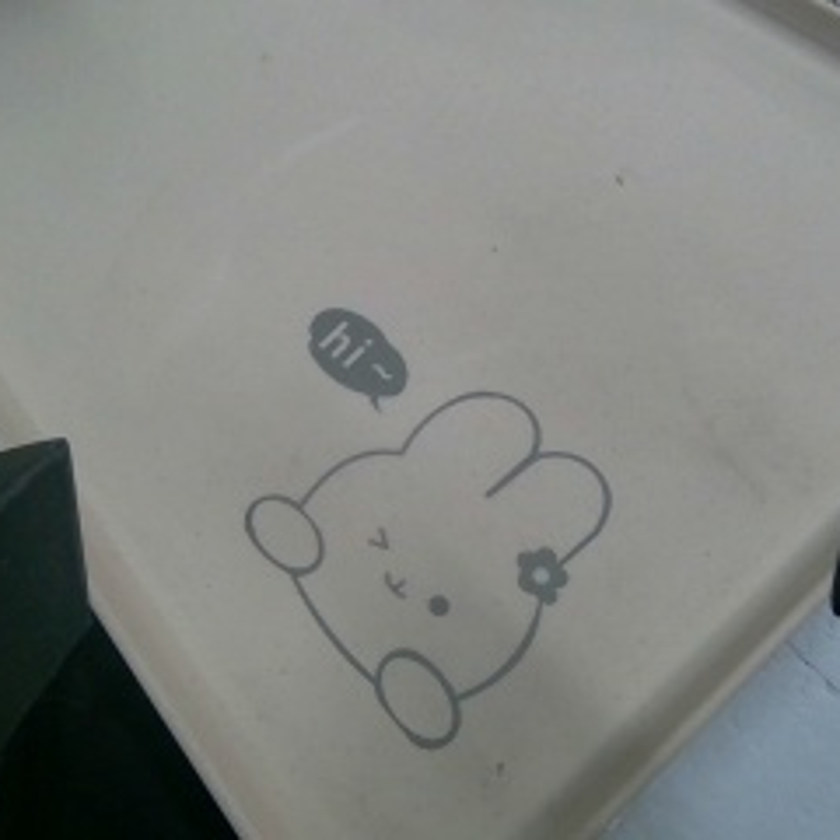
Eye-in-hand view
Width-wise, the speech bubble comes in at 18mm.
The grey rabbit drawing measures 70mm across.
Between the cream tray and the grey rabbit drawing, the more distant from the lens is the cream tray.
